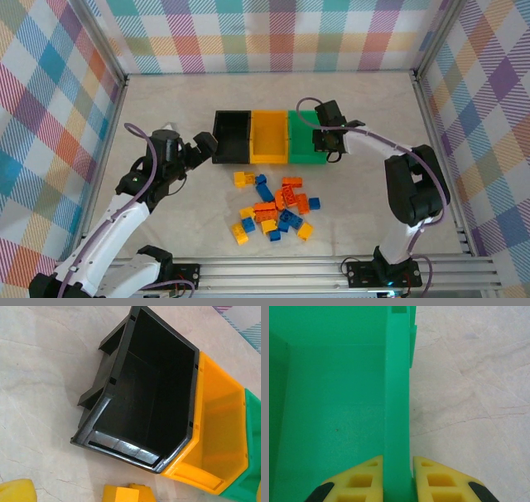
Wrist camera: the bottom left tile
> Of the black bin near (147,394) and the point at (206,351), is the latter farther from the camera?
Yes.
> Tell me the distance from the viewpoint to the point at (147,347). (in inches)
12.5 in.
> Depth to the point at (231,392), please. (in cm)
36.5 cm.
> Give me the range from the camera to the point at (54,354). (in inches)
11.0 in.
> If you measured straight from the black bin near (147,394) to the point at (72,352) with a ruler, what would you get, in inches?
4.9 in.
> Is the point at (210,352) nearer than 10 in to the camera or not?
No.
